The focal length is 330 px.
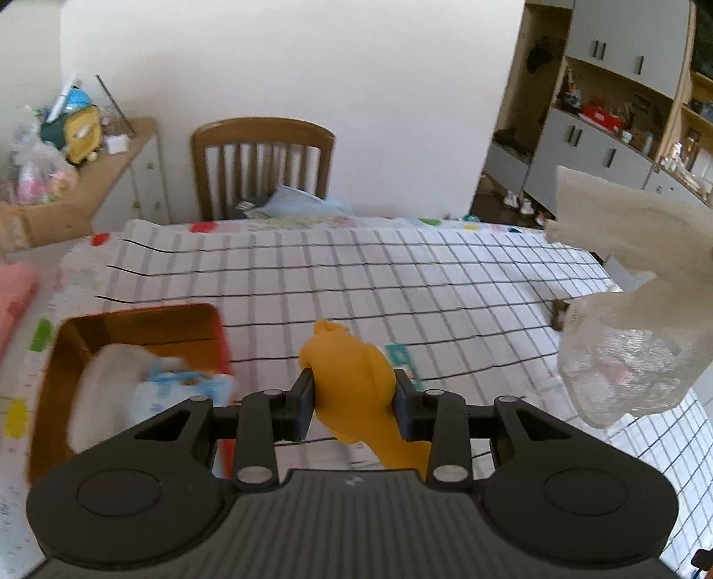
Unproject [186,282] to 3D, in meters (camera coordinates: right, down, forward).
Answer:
(-0.214, -0.018, 0.389)

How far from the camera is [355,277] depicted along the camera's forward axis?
17.38 inches

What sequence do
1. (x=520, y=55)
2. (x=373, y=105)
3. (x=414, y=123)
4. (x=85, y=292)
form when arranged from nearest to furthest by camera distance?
(x=85, y=292) < (x=373, y=105) < (x=414, y=123) < (x=520, y=55)

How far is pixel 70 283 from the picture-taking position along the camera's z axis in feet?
1.131

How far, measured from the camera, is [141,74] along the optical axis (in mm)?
706

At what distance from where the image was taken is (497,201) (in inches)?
102.42

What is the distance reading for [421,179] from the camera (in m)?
1.293

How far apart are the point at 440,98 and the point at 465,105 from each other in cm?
11.5

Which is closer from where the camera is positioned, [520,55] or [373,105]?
[373,105]

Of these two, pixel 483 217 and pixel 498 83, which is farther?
pixel 483 217

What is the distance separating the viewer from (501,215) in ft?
7.906

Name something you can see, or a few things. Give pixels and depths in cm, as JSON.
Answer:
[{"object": "yellow rubber toy", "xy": [351, 379], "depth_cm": 12.9}, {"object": "orange bin", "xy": [71, 338], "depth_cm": 25.1}]

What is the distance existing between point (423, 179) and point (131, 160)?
1071mm

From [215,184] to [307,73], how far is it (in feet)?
1.580

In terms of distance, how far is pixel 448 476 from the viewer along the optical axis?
0.058 metres

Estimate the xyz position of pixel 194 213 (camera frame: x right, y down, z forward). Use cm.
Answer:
(-58.5, -30.6, 110.6)

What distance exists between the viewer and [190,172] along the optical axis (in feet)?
3.290

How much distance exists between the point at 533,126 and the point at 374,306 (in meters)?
2.967
